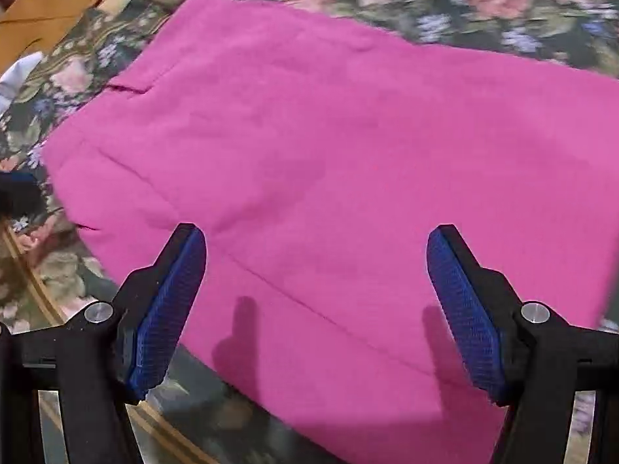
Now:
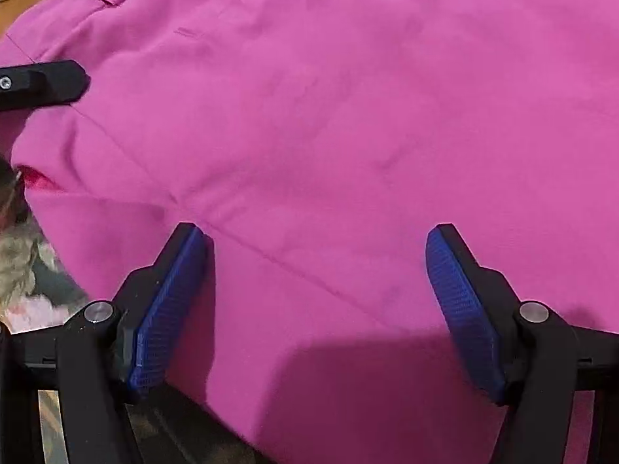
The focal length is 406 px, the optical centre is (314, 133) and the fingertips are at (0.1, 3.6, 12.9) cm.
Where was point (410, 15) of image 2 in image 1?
[375, 108]
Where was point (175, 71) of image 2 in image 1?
[191, 142]
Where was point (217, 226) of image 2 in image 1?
[225, 257]
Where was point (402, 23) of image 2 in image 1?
[369, 114]
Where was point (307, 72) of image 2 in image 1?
[295, 149]
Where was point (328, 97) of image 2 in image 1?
[312, 170]
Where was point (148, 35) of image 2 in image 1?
[167, 113]
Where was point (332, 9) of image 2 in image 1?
[313, 99]
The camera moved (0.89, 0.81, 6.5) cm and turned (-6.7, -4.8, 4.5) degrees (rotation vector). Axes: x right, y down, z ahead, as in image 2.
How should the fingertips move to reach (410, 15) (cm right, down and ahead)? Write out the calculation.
Same point in image 1: (375, 108)
Lens distortion: too large to triangulate
Depth ≈ 16.5 cm
Right of the camera ≈ 4.1 cm
Down from the camera ≈ -5.0 cm
From the fingertips = (right, down, depth) - fingertips = (4.1, -5.0, 16.5) - (0.1, 3.6, 12.9) = (4.0, -8.6, 3.6) cm
Would closing now pinch that exact spot? no
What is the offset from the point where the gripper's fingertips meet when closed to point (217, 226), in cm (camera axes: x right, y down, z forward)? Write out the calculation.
Same point in image 1: (225, 257)
Lens distortion: small
Without the rotation = (225, 257) rotated by (6.7, 4.8, -4.5) degrees = (270, 210)
Parallax in x = 270 - 217 = 53 px
Pixels from centre = 270 - 314 = -44 px
Depth = (focal length · move right - pixels from centre · move ahead) / parallax = (406 · 0.89 - (-44) · 6.5) / 53 = (361.34 - (-286)) / 53 = 647.34 / 53 = 12.2 cm
Right of the camera = (x - centre x) · depth / focal length = (217 - 314) · 12.2 / 406 = -2.9 cm
Down from the camera = (y - centre y) · depth / focal length = (226 - 133) · 12.2 / 406 = 2.8 cm
From the fingertips = (right, down, depth) - fingertips = (-2.9, 2.8, 12.2) - (0.1, 3.6, 12.9) = (-3.0, -0.8, -0.7) cm
Would closing now pinch that exact spot? maybe
